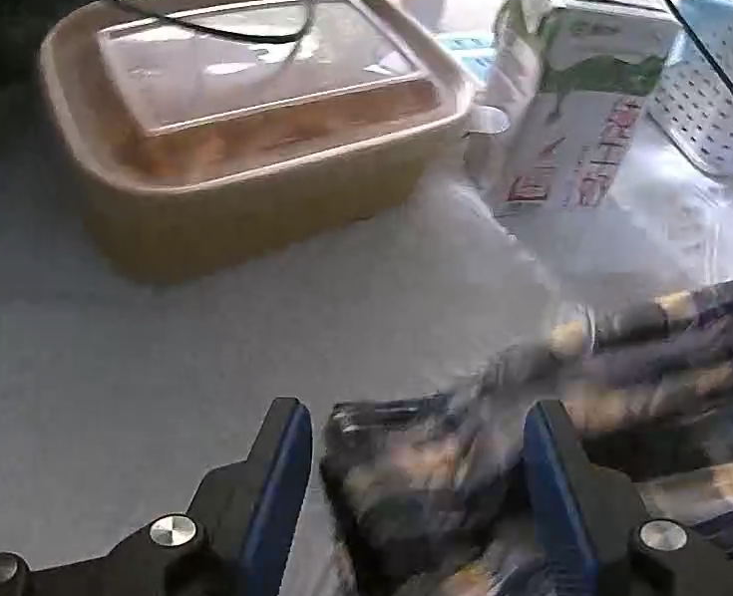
How far from the camera would you say the point at <331, 519> is in cm? Tell me briefly.
Estimated at 17.1 cm.
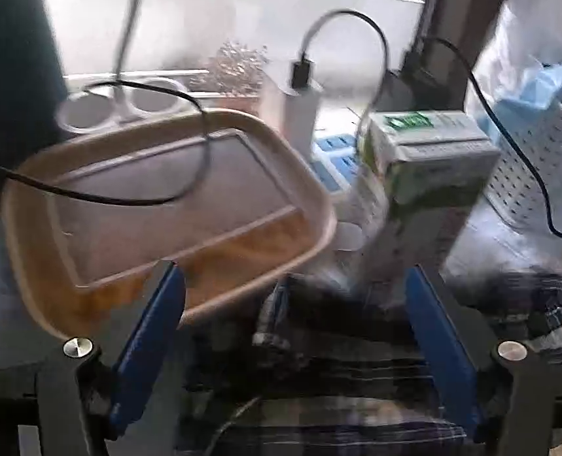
How far from the camera would you say the point at <228, 425> is in cm? Tell me briefly.
Estimated at 17.4 cm.
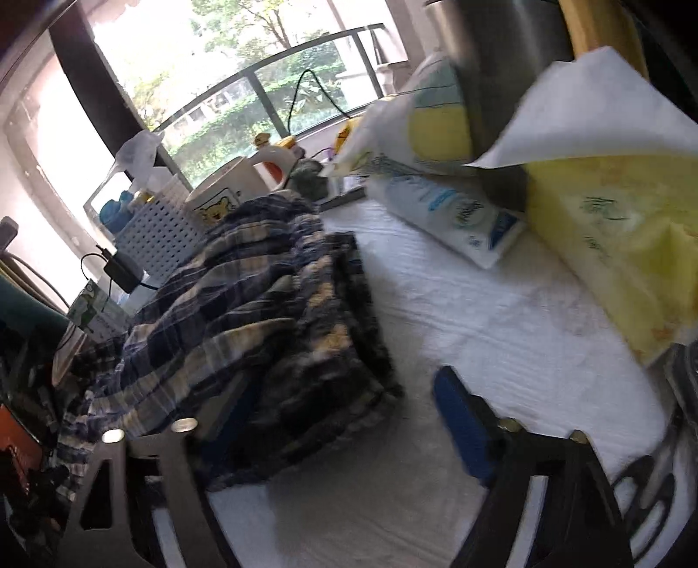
How far from the camera would you say the point at <456, 507> is in cm? Tell me briefly.
Estimated at 7.8 cm.
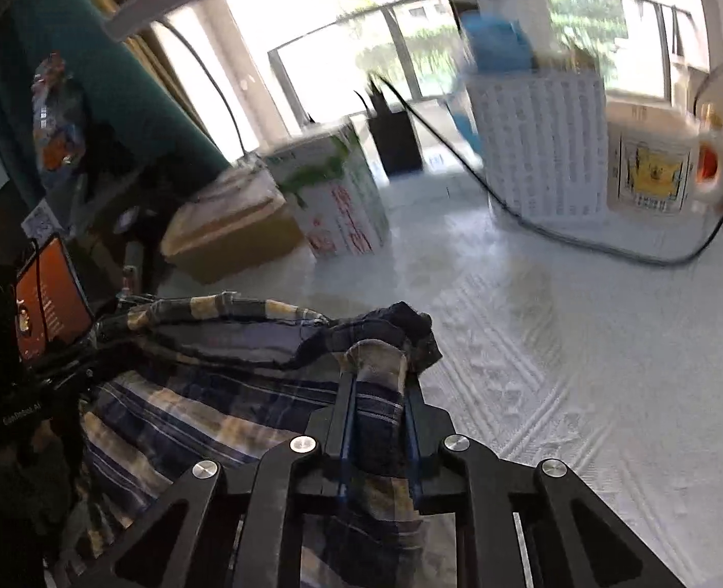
How far from the camera would you say the point at <469, 178> is in cm? Tell me briefly.
Estimated at 26.0 cm.
